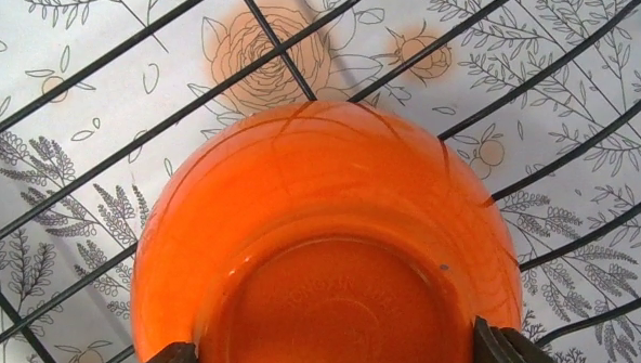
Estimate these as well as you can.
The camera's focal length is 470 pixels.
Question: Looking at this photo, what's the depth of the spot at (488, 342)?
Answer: 3.2in

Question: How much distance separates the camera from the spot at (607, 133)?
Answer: 7.1in

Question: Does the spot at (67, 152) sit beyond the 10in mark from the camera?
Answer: No

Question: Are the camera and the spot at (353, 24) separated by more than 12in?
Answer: No

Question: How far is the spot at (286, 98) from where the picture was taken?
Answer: 6.8in

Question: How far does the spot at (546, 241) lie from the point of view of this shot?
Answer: 7.0in

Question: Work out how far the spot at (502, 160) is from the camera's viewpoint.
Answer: 7.0in

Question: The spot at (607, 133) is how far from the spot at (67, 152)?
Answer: 8.0in

